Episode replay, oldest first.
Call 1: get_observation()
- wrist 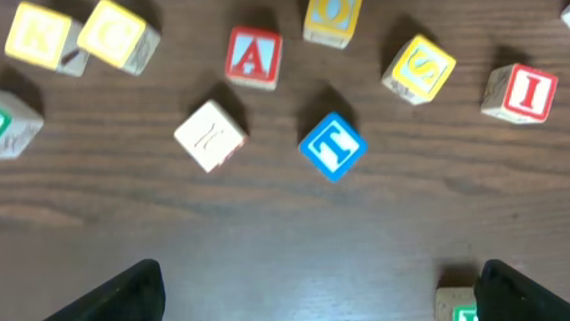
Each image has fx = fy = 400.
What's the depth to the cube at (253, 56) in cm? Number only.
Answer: 23.3
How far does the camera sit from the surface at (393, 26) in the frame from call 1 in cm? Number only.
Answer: 26.0
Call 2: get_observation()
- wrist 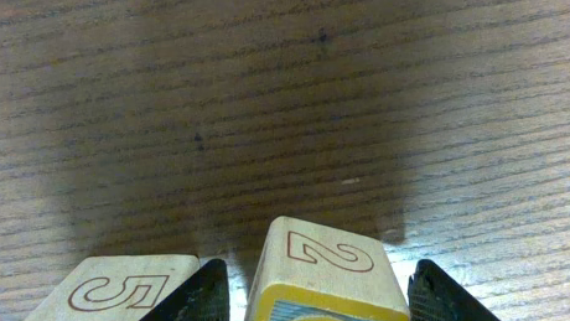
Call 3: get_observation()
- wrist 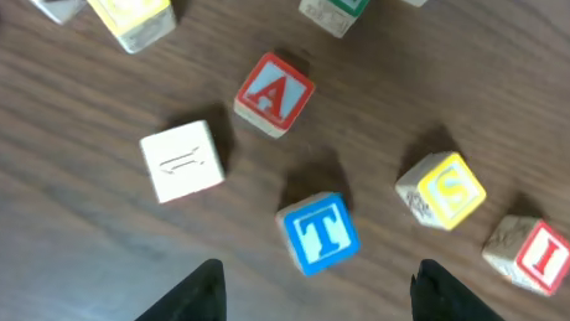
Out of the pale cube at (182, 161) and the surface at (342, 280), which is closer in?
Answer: pale cube at (182, 161)
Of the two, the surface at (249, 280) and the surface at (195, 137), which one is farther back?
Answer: surface at (249, 280)
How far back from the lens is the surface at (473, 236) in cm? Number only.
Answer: 23.5
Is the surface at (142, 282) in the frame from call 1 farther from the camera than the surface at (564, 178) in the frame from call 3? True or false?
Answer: false
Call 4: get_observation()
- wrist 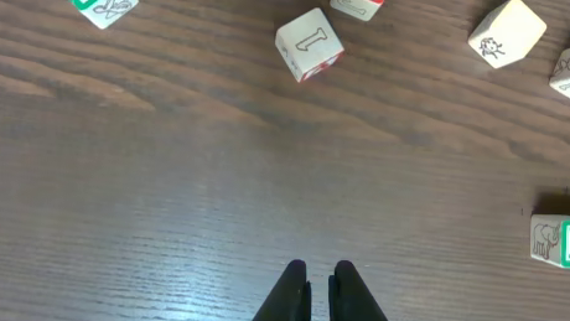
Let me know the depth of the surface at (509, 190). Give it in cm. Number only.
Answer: 27.1
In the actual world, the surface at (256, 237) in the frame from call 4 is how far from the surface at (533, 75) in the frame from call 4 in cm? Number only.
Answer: 22.5
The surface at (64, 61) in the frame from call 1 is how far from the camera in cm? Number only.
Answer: 24.1
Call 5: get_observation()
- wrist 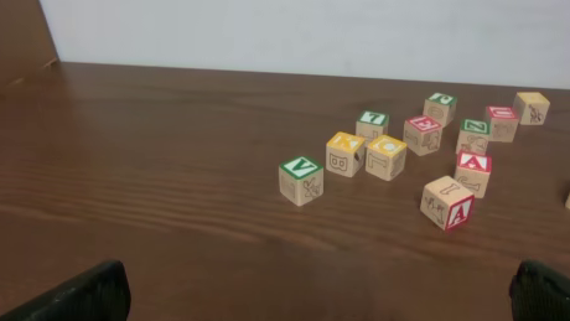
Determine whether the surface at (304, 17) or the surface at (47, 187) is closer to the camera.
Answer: surface at (47, 187)
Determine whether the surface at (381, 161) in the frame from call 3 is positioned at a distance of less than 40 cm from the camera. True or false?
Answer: true
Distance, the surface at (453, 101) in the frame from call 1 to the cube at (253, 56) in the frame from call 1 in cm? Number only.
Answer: 13.7
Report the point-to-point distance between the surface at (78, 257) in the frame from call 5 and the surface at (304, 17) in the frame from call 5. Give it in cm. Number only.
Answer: 41.7
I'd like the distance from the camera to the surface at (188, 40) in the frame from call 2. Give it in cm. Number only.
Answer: 9.2
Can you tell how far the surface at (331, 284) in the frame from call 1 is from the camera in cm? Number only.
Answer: 27.2
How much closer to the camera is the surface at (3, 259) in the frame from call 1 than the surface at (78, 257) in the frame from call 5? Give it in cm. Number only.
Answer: 5.8
